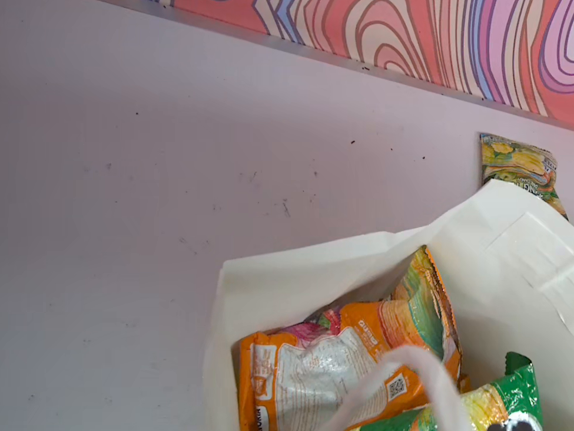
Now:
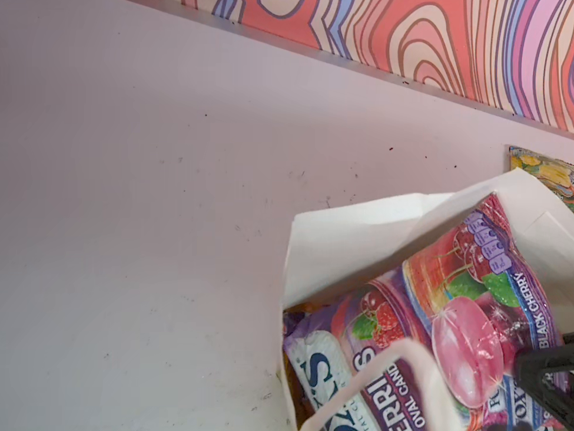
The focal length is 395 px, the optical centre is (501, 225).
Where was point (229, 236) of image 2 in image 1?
[173, 249]
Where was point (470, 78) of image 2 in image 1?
[435, 61]
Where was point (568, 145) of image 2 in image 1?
[541, 129]
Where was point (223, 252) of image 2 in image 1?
[166, 268]
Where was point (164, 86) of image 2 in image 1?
[84, 82]
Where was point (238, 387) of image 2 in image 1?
[193, 417]
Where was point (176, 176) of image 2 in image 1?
[105, 186]
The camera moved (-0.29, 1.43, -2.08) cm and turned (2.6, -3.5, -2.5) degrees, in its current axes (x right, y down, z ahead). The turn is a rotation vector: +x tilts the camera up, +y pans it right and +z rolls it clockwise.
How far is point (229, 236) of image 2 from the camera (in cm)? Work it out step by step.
Match in image 1: (173, 249)
Lens distortion: small
Corrected for the turn = (173, 249) rotated by (-2.6, 3.5, 2.5) degrees = (210, 252)
Shift in x = 210 − 229 = -19 px
Pixels from centre = 210 − 501 = -291 px
Depth = (focal length × move right − pixels from centre × move ahead) / shift = (395 × (-0.29) − (-291) × (-2.08)) / (-19) = (-114.55 − 605.28) / (-19) = -719.83 / (-19) = 37.9 cm
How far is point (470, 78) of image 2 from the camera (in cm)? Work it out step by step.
Match in image 1: (435, 61)
Lens distortion: small, but non-square pixels can throw off triangulation
Depth by eye ≈ 63.2 cm
